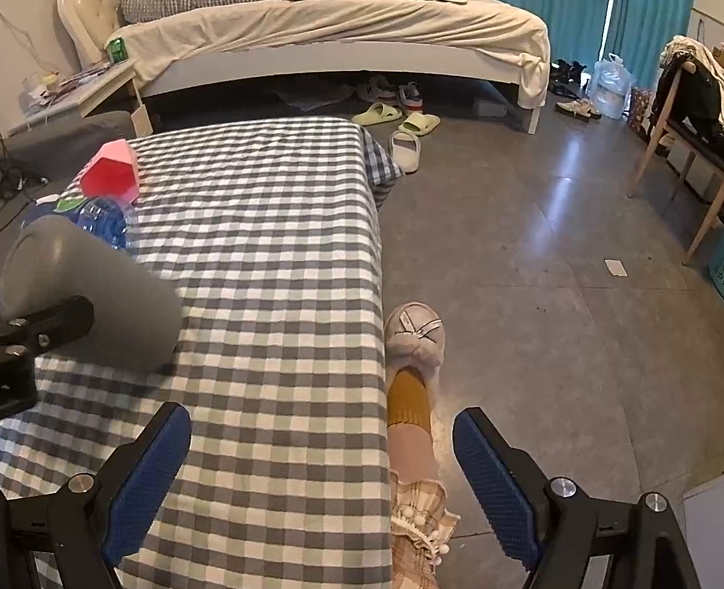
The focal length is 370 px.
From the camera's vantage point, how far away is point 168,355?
200mm

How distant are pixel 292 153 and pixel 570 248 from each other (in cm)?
101.5

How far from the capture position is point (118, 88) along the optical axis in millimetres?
1063

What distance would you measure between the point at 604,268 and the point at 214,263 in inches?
46.18

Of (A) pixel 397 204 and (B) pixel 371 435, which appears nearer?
(B) pixel 371 435

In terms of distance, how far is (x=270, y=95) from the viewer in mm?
1749

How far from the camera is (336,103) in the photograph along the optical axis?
1.67 metres

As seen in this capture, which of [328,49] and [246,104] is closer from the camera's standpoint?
[328,49]

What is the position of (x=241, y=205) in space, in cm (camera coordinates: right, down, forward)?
(-11.1, -8.4, 32.5)

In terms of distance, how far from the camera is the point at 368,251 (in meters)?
0.29

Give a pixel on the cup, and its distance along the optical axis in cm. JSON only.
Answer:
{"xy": [101, 294], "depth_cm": 14.3}

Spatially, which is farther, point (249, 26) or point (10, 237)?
point (249, 26)

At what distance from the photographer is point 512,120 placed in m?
1.67

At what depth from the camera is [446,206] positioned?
3.825ft

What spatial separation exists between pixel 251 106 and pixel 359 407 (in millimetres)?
1864

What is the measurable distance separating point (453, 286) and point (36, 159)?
49.50 inches

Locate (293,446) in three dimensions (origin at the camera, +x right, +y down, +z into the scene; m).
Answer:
(-0.036, 0.084, 0.189)

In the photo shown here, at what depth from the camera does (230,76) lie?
130.5cm

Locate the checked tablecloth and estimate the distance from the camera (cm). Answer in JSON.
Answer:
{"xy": [264, 276], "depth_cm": 26.9}
